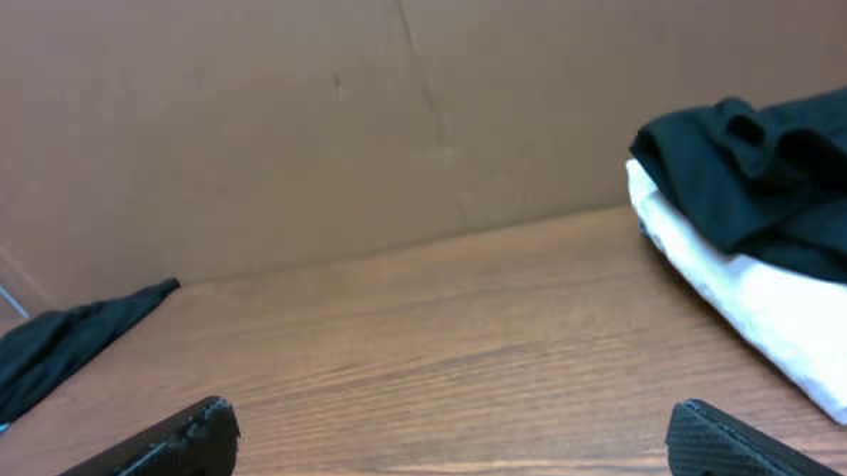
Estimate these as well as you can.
1. How far left or right should I steer the arm to line up with the black cloth @ (760, 171), in cm? Just the number. Count right as positive.
19.5
2. What's the horizontal offset of the fabric @ (827, 328) from the tool tip in this view, in cm? Just the number. Use signs: + is right.
22.0
3. Tell me the distance from the viewpoint to the black cloth @ (760, 171). In cm, please. Just the number.
29.0
4. In the direction the gripper is pointing, how far off is the fabric @ (827, 328), in cm? Just the number.
15.5
